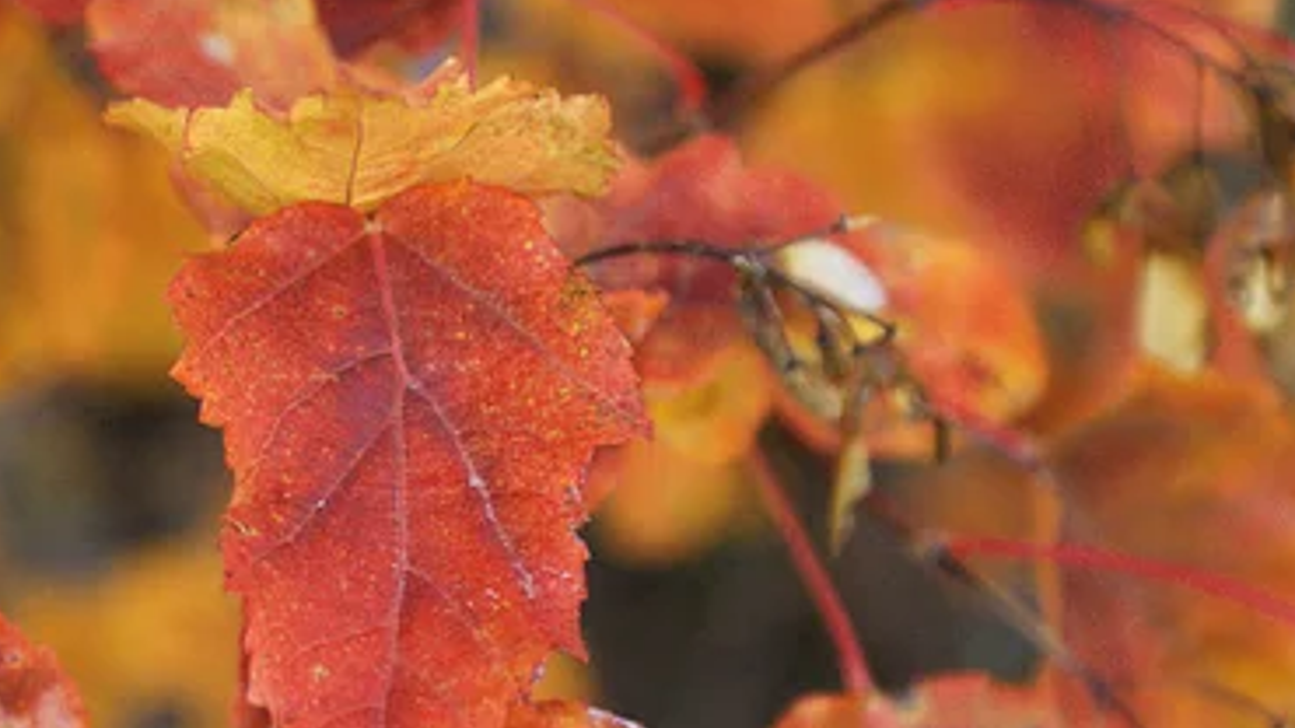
Q: which of the red autumn leaf near column 404, row 484 and the reddish stalk near column 1209, row 589 does the camera see from farther away
A: The reddish stalk
Q: How much distance separates the camera from the yellow leaf near column 386, row 141?
A: 265 mm
